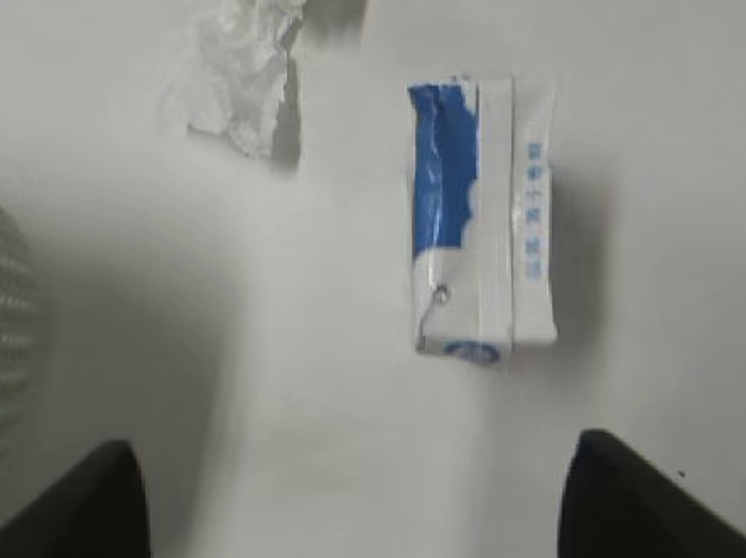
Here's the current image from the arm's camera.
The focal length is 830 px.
how big is the milk carton lengthwise
Round it. About 6 cm.
the milk carton how wide
Round it. About 3 cm.
